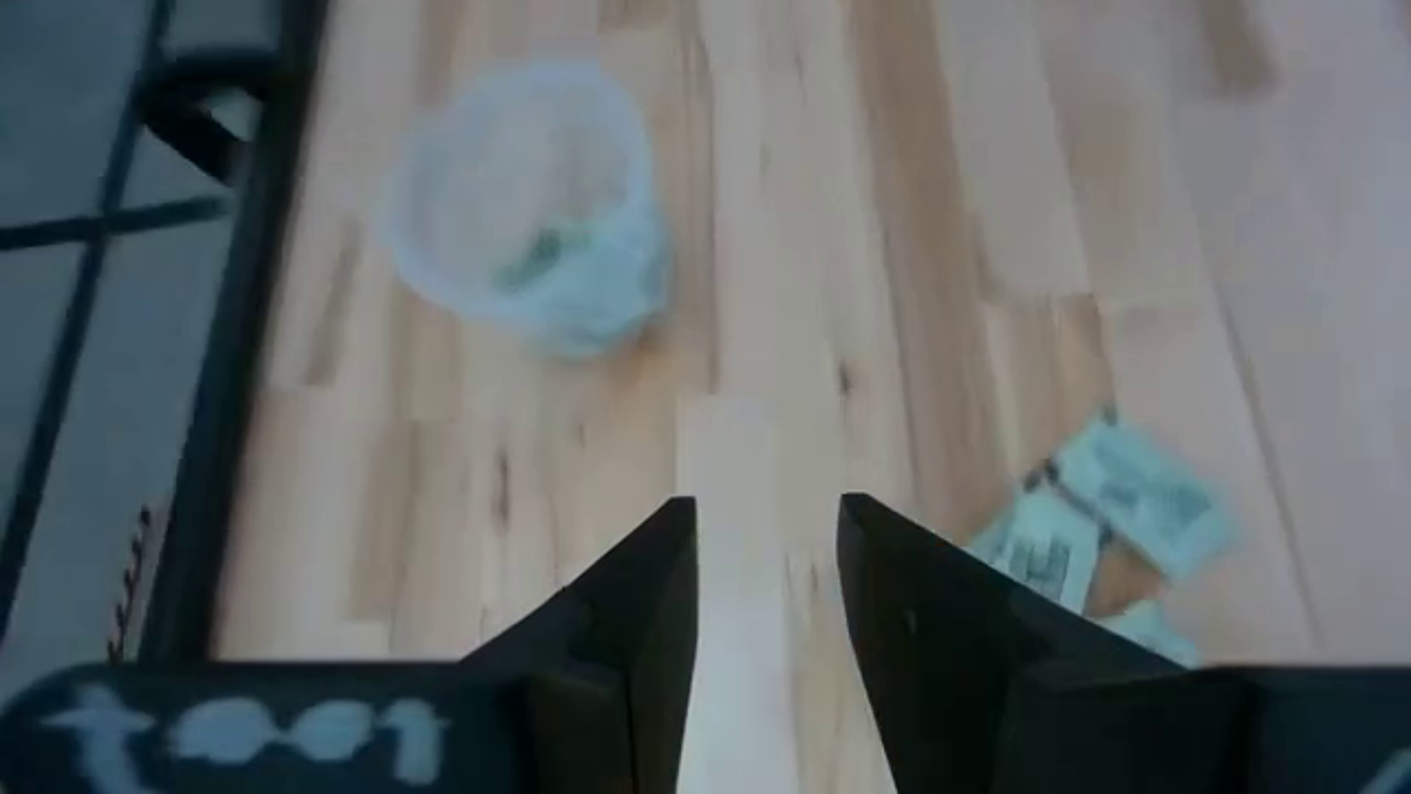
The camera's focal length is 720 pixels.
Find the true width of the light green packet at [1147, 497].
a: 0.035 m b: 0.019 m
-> a
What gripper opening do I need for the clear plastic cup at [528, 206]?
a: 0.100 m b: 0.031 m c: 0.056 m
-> a
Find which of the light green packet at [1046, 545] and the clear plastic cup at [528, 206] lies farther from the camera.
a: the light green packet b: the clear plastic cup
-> b
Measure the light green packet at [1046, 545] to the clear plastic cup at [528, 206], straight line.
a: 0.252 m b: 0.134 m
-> a
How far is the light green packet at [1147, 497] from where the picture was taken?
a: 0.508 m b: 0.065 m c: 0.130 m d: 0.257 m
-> d
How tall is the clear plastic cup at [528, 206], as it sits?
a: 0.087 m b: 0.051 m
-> a
